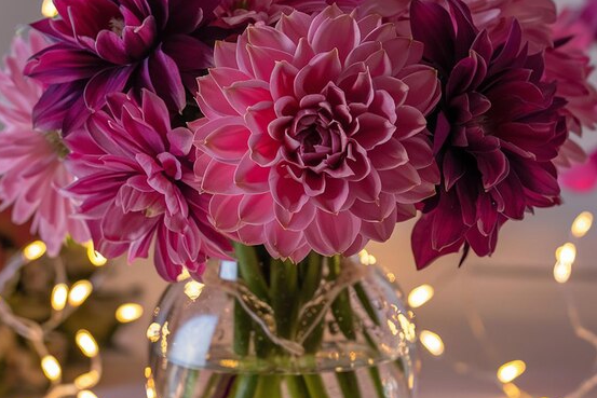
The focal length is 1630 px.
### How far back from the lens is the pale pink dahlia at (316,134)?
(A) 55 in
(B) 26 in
(B)

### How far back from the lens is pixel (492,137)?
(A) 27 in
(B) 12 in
(A)

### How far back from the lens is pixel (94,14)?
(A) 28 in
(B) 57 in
(A)

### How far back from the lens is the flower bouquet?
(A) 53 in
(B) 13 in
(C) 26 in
(C)

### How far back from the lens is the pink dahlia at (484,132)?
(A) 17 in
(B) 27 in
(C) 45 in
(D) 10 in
(B)

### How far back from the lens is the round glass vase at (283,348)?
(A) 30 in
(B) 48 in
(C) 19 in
(A)

